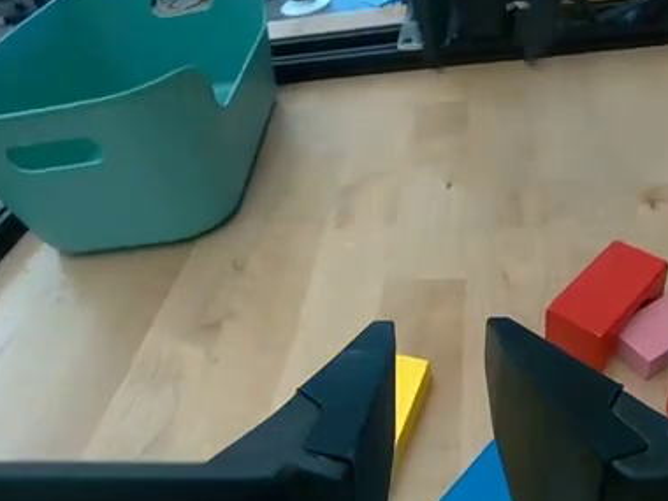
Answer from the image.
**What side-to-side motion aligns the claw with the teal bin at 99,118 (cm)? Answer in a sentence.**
It's 17.2cm left.

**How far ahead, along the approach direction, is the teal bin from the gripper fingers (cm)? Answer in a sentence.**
That'd be 22.7cm.

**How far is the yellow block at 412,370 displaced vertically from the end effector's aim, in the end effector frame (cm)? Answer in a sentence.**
It's 8.9cm down.

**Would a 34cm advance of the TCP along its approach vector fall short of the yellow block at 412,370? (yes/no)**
No

